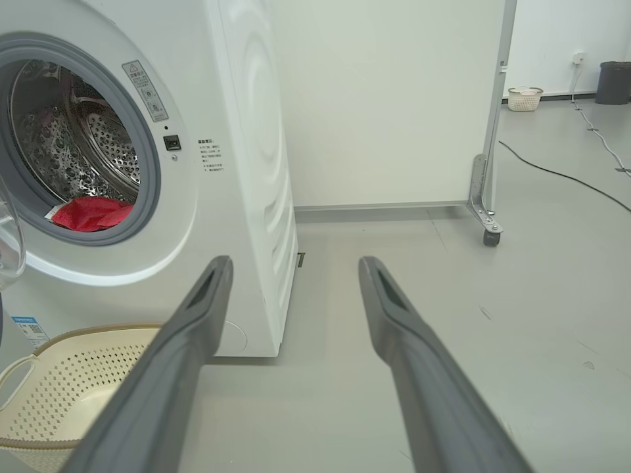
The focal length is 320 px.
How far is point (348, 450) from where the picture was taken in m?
0.50

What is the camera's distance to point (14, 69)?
0.44 metres

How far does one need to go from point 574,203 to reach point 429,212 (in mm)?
504

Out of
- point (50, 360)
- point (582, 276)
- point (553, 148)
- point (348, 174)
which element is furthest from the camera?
point (553, 148)

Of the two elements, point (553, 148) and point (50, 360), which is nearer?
point (50, 360)

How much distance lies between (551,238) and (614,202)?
0.41 m

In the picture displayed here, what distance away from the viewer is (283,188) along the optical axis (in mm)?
847

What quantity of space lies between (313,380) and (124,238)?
44.4 cm

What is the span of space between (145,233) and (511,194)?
135.0 centimetres

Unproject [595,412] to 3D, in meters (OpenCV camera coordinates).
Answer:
(0.468, 0.294, 0.547)

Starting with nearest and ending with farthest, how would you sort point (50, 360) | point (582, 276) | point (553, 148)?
point (50, 360) < point (582, 276) < point (553, 148)

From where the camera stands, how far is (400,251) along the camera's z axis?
3.428 ft

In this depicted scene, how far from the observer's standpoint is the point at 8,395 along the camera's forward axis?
0.55 metres

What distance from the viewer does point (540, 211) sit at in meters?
1.22

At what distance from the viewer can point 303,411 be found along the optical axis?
0.57m

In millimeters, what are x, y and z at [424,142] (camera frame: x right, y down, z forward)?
(326, -283, 1050)

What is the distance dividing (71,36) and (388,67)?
773 mm

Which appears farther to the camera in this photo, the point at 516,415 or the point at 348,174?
the point at 348,174

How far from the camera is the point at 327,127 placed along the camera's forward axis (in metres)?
1.03

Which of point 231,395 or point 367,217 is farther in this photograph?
point 367,217

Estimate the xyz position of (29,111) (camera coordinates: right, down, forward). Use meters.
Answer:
(-0.523, -0.233, 0.551)

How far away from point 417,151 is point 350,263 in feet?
1.33

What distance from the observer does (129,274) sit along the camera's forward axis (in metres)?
0.56
